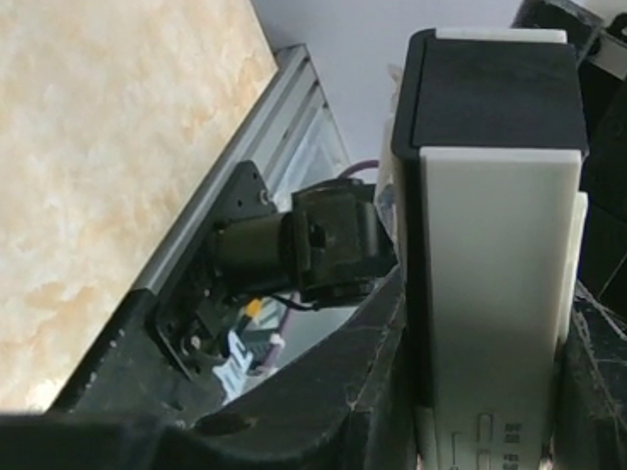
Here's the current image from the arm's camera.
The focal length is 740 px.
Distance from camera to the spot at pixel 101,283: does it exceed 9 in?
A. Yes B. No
A. Yes
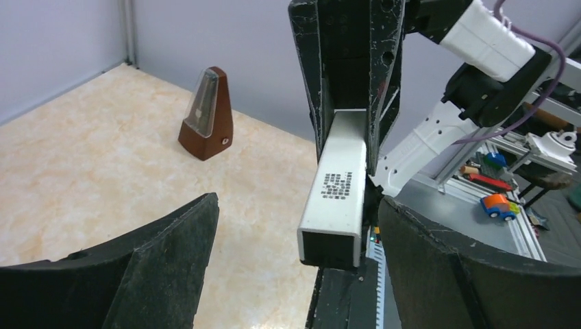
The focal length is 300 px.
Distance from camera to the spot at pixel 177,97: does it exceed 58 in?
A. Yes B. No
B. No
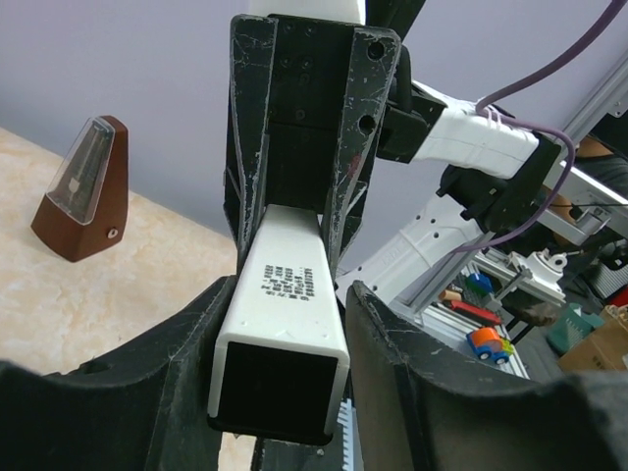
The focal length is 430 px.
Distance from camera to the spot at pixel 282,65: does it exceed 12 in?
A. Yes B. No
B. No
